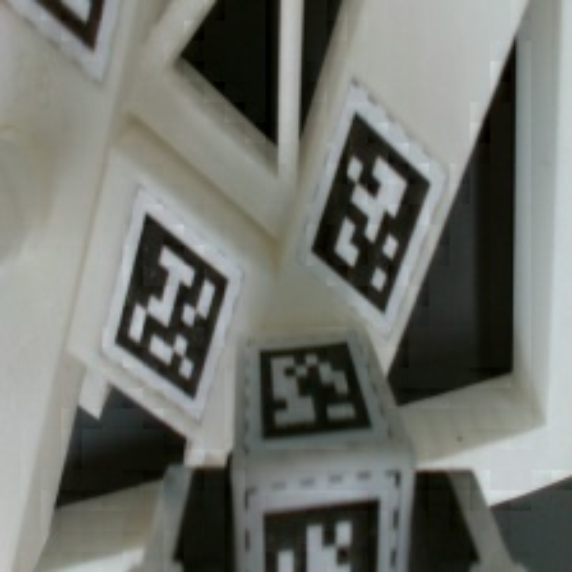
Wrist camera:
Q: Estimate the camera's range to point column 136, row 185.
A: 3.9 in.
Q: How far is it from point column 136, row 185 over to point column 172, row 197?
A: 0.3 in.
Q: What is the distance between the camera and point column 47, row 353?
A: 4.2 in.
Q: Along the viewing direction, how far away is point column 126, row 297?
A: 4.1 in.
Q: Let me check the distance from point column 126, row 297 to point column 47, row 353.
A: 0.9 in.
